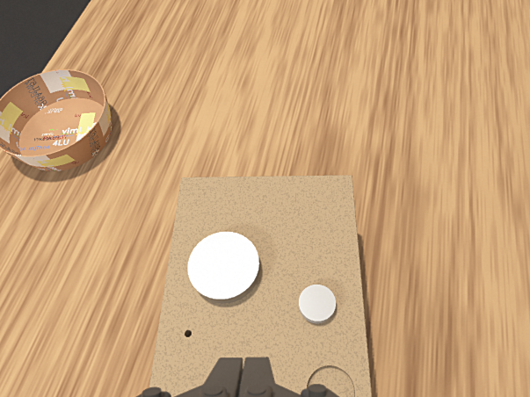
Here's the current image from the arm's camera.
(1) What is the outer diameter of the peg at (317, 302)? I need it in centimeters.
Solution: 2.1
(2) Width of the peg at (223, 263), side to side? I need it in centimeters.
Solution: 4.2
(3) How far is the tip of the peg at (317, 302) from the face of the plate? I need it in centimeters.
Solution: 0.6
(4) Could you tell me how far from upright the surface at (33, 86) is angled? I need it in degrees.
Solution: 10
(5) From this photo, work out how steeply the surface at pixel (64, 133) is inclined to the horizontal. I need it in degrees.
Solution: 0
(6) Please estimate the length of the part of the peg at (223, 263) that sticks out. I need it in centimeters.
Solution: 1.0
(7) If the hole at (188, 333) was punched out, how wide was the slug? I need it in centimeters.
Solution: 0.4
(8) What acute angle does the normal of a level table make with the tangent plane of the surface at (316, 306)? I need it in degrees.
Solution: 90
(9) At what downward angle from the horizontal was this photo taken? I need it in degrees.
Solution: 60
